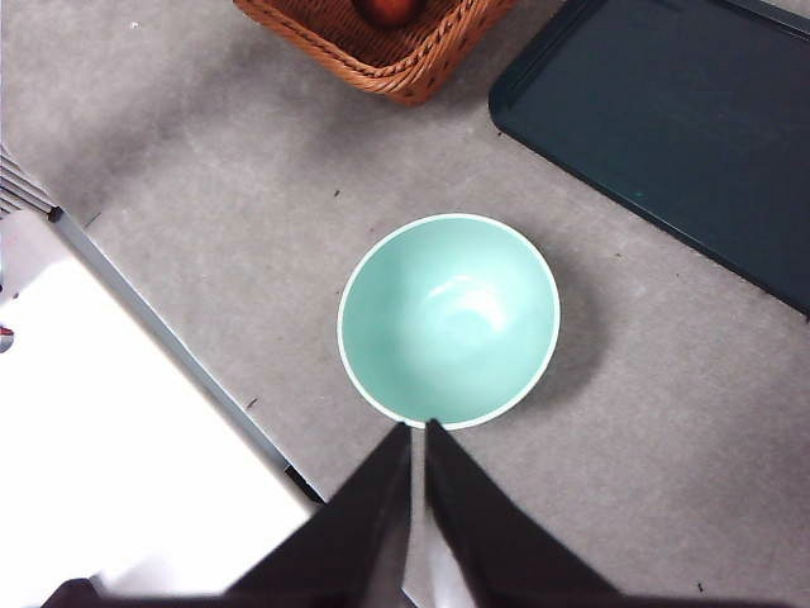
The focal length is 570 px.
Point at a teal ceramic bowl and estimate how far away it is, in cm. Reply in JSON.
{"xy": [448, 316], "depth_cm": 36.1}
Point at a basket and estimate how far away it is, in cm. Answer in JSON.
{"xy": [403, 63], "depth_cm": 35.5}
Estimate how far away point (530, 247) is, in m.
0.305
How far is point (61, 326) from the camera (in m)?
0.445
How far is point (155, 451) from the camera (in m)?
0.386
